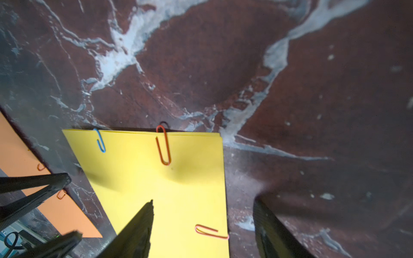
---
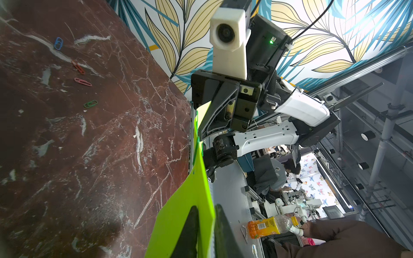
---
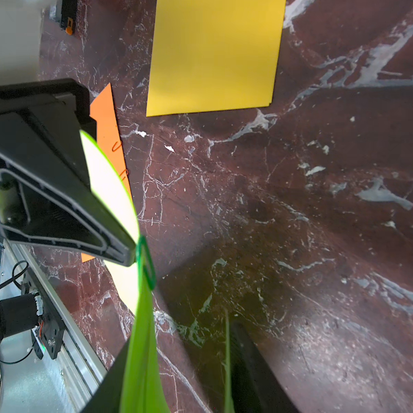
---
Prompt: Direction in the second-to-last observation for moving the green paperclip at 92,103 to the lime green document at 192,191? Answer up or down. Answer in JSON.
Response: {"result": "down"}

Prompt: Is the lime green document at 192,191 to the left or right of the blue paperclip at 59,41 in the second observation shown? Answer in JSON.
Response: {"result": "right"}

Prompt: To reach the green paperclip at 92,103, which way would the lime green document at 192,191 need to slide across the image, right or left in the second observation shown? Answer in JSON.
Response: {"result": "left"}

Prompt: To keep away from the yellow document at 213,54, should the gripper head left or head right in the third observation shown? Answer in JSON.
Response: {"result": "left"}

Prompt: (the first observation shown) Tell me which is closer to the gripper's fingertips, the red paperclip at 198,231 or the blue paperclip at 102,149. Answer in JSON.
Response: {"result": "red paperclip"}

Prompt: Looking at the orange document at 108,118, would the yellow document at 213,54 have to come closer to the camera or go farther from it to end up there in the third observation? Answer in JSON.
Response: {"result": "farther"}

